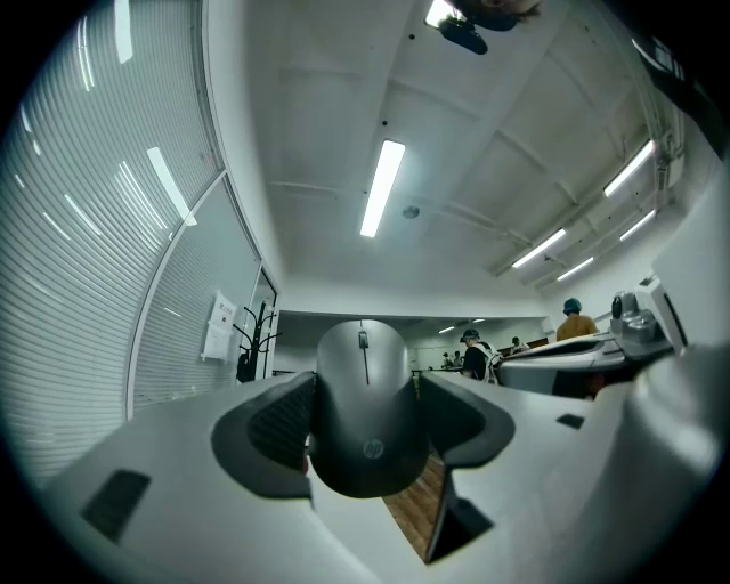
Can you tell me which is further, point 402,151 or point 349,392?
point 402,151

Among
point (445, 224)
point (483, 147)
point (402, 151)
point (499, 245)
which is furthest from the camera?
point (499, 245)

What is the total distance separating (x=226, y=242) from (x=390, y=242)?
9.733ft

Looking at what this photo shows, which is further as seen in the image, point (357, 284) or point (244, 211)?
point (357, 284)

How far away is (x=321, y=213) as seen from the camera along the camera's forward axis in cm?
269.2

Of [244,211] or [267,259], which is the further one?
[267,259]

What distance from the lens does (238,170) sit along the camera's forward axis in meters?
0.990

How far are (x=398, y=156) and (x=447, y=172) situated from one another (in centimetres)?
138.5

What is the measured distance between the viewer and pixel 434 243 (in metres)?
3.492

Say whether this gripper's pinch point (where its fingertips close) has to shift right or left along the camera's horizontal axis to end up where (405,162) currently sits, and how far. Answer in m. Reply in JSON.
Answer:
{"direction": "right", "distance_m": 0.532}

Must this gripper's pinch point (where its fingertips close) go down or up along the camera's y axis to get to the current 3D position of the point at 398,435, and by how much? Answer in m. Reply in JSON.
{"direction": "down", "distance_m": 0.018}

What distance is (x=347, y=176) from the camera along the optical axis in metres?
2.133

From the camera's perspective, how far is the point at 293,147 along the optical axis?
5.492ft

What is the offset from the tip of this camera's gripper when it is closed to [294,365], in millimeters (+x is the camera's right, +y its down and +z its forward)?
(-2543, 2608, 5536)

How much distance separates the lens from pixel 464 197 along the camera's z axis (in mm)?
2430

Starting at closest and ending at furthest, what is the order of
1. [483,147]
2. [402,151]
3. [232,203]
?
[232,203], [402,151], [483,147]

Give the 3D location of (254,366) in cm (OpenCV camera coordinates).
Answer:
(-80.8, 55.0, 107.3)

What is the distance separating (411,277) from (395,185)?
180.4cm

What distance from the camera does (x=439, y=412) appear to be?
0.231 ft

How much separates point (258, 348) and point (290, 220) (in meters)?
2.269

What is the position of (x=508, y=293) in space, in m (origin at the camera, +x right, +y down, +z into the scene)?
(4.064, 0.059, 4.082)

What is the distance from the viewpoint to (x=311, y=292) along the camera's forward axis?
2.854 meters

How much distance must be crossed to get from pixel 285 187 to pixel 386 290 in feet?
7.811

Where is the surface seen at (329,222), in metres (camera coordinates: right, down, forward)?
(-0.643, -1.216, 2.885)

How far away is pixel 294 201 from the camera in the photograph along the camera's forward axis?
2411mm

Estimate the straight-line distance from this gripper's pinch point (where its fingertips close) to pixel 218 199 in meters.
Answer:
1.394

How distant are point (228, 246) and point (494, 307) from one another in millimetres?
5090
